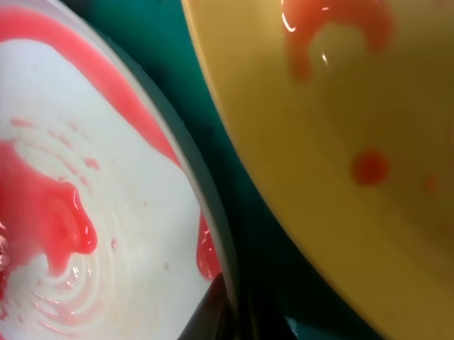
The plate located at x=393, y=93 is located 64 millimetres from the end effector's fingertips.
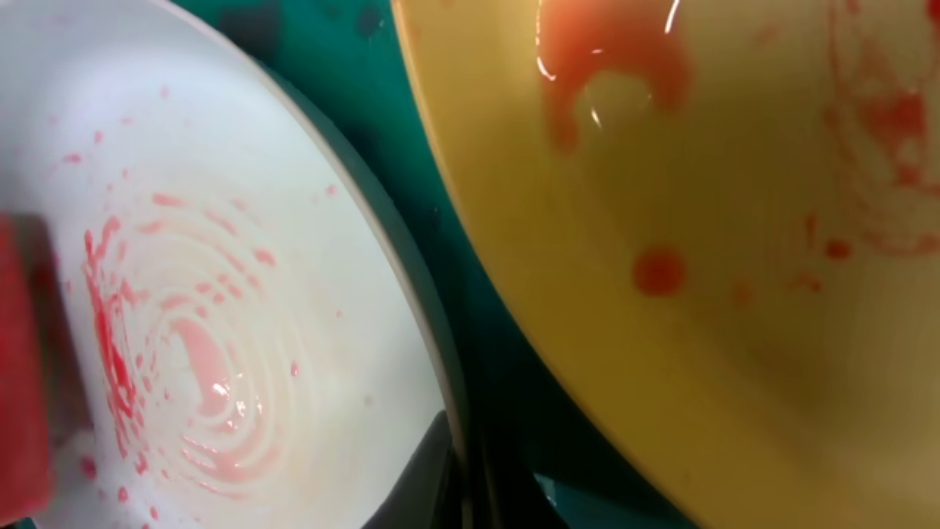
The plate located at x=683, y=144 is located 66 millimetres from the end effector's fingertips.
